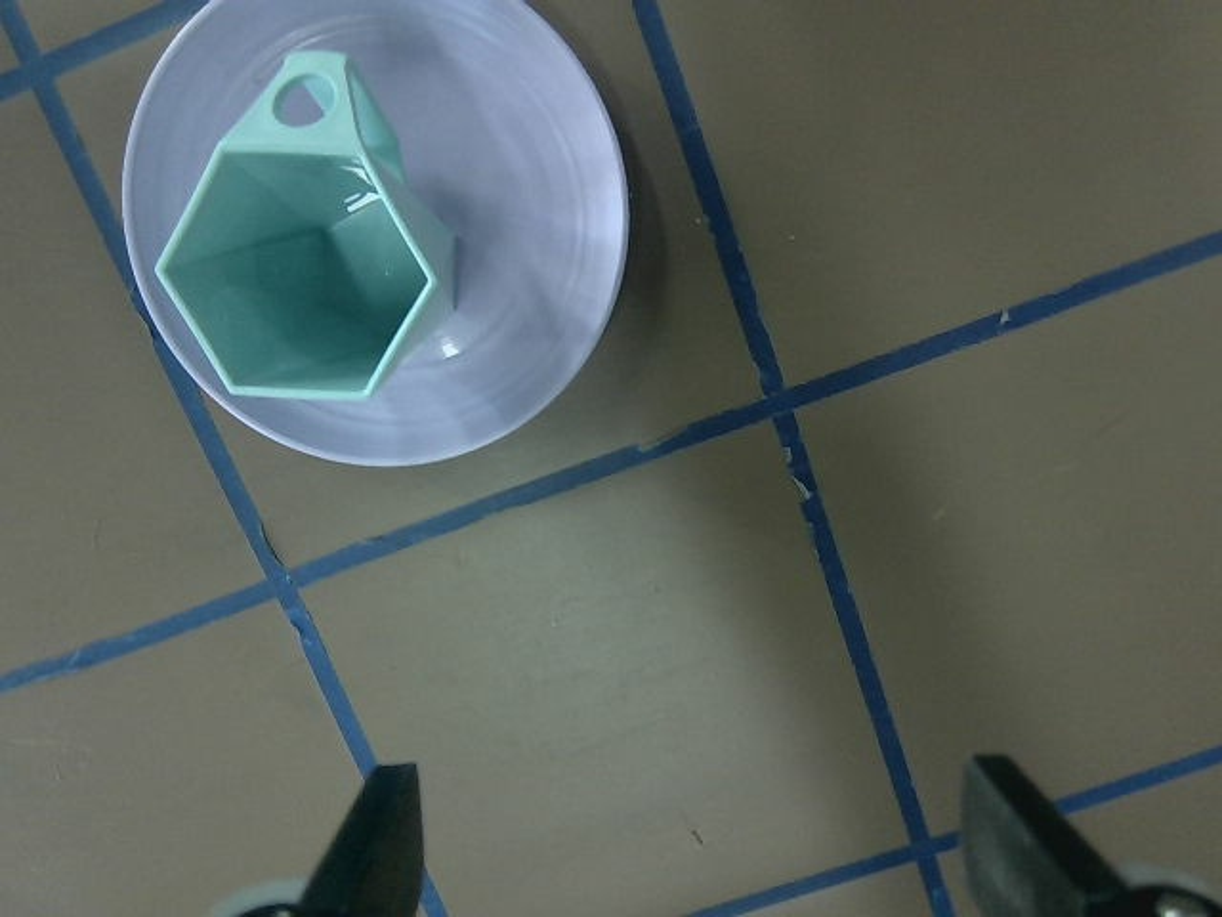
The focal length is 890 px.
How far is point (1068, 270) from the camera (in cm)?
37.6
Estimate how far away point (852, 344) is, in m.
0.39
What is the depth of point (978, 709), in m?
0.42
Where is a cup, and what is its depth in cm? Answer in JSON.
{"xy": [306, 289], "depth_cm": 35.8}
